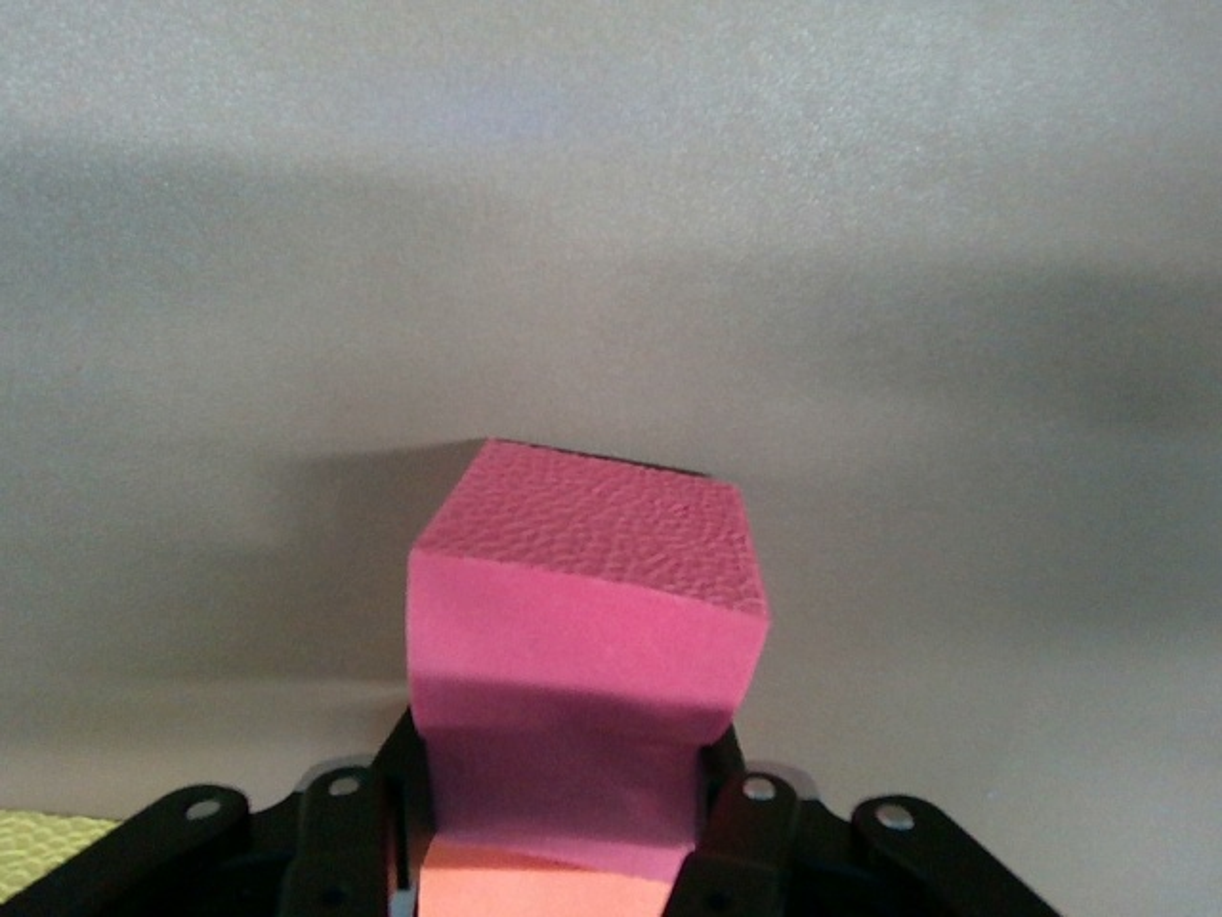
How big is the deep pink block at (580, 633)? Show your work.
Physical size: about 8.2 cm
Opposite edges: (540, 855), (613, 460)
Size in pixels = sqrt((613 - 540)^2 + (855 - 460)^2) = 402 px
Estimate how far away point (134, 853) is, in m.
0.097
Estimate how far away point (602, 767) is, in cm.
13.3
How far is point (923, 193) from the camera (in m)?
0.162
